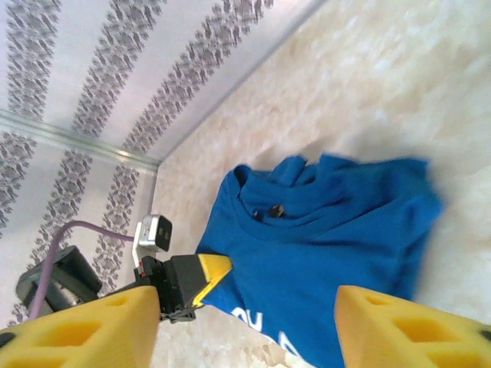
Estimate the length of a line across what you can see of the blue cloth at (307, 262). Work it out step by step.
Real span ~ 17.6 cm
Edge pixels: (280, 344), (342, 159)
Apparent span = sqrt((342 - 280)**2 + (344 - 159)**2) = 195 px
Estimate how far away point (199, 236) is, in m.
0.529
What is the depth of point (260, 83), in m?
0.493
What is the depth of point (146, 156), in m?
0.897
